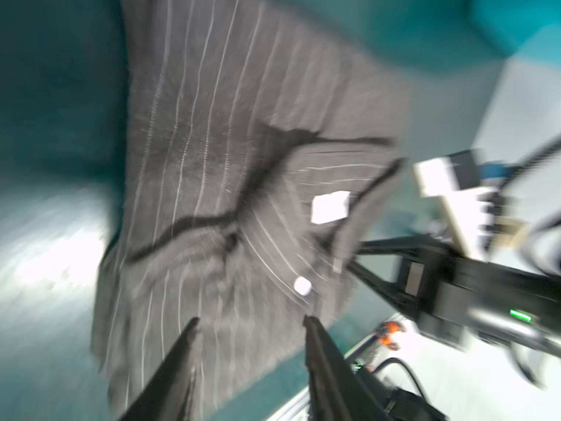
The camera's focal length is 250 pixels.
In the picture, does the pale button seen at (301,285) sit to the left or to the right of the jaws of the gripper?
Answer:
right
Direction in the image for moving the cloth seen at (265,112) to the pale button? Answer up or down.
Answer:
down
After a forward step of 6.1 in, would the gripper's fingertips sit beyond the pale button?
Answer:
yes
